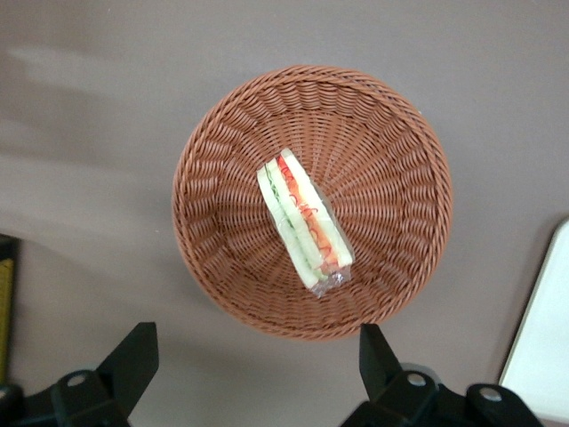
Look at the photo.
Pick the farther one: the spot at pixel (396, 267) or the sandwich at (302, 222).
The spot at pixel (396, 267)

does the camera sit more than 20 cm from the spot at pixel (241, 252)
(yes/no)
Yes

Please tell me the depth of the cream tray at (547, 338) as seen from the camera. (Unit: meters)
Roughly 0.436 m

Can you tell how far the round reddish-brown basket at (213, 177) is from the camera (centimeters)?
Roughly 39.4 cm

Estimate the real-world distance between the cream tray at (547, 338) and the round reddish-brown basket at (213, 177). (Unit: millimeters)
Roughly 462 mm

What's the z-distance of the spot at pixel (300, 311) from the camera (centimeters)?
Roughly 40.8 cm

